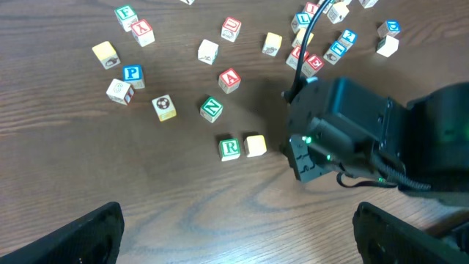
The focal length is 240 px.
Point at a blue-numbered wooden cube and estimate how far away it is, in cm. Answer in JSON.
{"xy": [133, 72], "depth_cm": 40.4}
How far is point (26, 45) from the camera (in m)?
0.414
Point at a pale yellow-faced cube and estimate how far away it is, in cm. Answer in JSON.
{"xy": [103, 50], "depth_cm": 40.7}
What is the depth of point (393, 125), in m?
0.198
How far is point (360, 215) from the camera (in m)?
0.089
